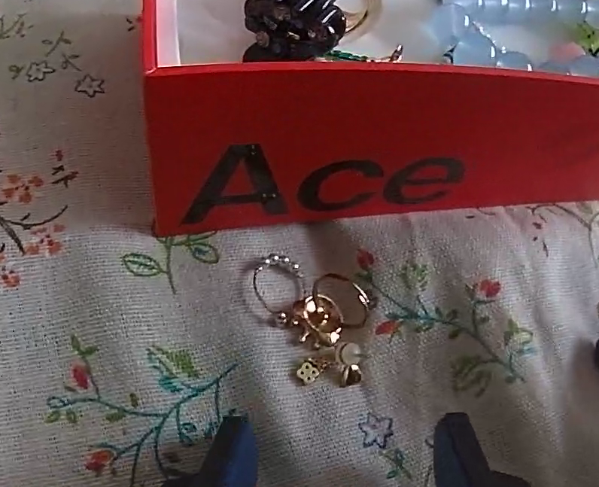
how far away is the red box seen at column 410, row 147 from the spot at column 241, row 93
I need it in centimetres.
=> 4.5 cm
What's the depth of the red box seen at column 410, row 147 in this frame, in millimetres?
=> 126 mm
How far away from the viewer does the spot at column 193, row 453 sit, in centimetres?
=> 11.3 cm
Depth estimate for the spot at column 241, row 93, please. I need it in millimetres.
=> 100 mm
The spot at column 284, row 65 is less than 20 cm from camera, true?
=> yes
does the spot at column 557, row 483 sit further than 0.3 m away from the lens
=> no
